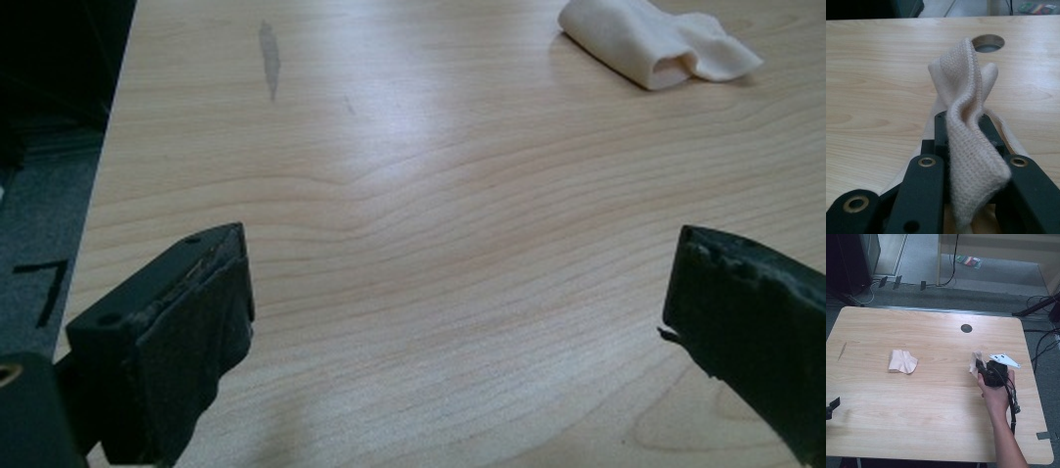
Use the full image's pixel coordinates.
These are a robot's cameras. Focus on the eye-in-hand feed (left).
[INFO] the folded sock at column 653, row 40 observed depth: 0.229 metres
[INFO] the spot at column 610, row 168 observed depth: 0.186 metres
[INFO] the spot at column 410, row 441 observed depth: 0.106 metres
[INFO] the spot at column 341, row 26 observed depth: 0.260 metres
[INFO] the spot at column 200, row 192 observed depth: 0.156 metres
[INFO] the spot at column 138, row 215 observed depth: 0.146 metres
